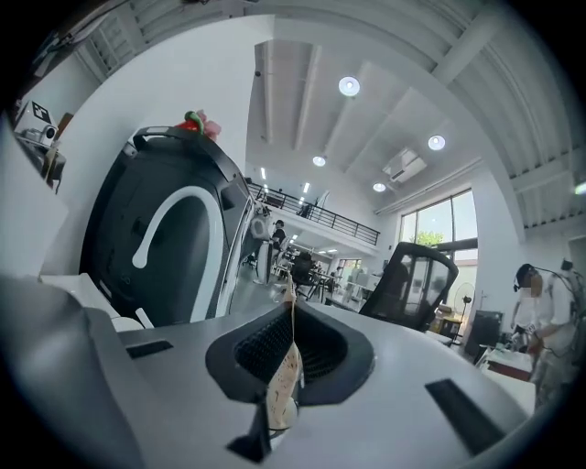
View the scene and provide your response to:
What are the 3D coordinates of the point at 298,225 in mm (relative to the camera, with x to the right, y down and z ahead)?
(239, -296, 5775)

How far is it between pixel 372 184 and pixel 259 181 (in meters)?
5.389

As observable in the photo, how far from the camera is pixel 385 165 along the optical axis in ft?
14.853

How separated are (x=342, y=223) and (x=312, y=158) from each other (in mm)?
3323

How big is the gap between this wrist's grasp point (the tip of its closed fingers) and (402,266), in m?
0.500

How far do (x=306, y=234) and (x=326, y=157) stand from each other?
3.505 metres

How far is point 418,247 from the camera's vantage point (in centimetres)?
38.7

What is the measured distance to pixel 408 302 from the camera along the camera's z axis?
414 mm

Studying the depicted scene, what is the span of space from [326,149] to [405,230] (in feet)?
14.871

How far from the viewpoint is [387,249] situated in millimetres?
4918

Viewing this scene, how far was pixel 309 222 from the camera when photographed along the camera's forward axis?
5761 mm

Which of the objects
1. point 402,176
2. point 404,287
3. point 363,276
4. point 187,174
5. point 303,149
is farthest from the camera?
point 303,149

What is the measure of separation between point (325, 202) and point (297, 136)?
10.258ft

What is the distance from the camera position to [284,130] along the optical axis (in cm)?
510.4

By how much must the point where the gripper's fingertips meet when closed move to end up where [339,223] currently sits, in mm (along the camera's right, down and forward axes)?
(2000, -438, 5712)

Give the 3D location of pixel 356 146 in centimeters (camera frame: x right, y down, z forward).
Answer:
(241.8, -331.3, 451.1)

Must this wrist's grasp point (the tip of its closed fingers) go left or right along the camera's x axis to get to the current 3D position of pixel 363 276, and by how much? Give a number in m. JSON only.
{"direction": "right", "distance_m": 1.348}

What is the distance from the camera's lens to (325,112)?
384.4 centimetres

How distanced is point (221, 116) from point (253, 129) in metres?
4.850

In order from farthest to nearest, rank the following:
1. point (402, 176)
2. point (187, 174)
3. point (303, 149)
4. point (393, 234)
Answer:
1. point (303, 149)
2. point (393, 234)
3. point (402, 176)
4. point (187, 174)

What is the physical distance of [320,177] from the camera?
596.3cm

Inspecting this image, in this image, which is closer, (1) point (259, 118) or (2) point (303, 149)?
(1) point (259, 118)

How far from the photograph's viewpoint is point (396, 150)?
12.212ft

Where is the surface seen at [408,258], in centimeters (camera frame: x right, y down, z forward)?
(40.8, 9.2, 40.1)

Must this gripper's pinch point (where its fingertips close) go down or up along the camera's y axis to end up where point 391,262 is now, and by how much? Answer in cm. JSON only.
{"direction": "down", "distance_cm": 5.0}

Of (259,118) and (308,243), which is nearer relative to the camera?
(259,118)
